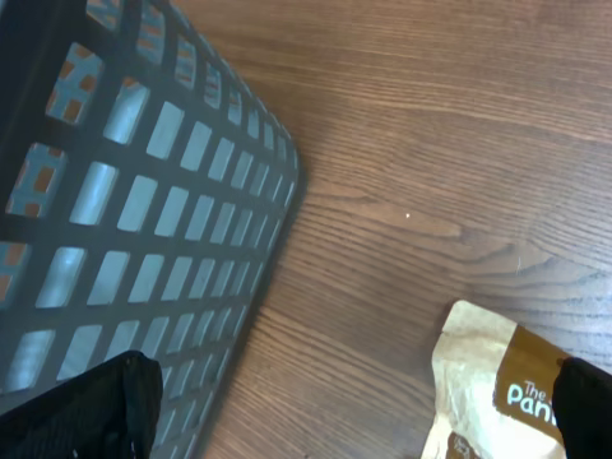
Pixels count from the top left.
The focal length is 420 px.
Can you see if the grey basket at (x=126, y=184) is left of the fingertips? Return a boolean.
true
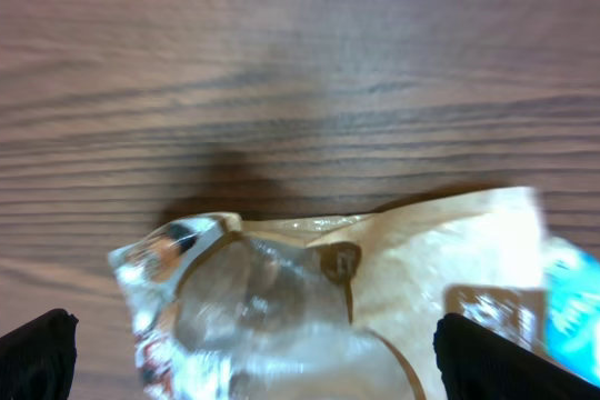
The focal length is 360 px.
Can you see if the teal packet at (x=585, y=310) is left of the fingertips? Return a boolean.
false
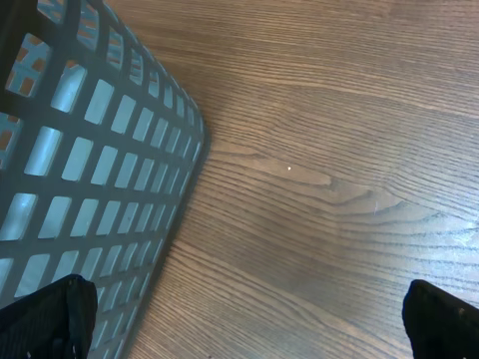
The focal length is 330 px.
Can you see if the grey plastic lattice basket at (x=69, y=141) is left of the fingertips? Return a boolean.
true
